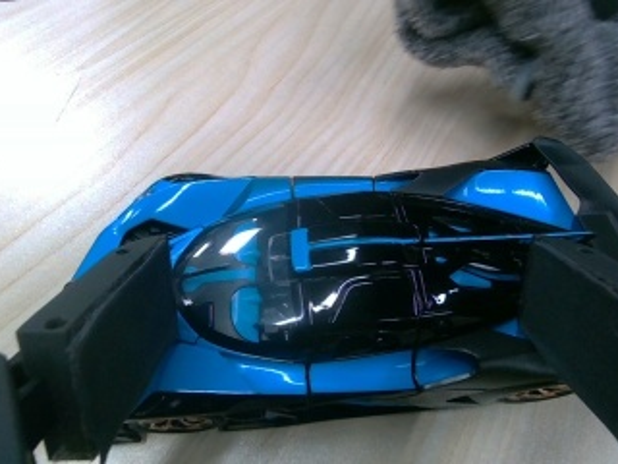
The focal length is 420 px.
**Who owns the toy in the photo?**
Can't tell from the photo.

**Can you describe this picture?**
A blue and black toy car sits between two black gripper jaws on a light wood-grain surface, with a fuzzy grey item in the top right corner.

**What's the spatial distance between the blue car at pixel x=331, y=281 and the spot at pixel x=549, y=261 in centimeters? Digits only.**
4.5

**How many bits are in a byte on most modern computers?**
Eight bits.

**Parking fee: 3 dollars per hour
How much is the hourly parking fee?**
The parking fee is 3 dollars per hour.

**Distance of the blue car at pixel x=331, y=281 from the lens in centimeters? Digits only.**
9.7

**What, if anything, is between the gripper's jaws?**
A blue and black toy car is between the gripper's jaws.

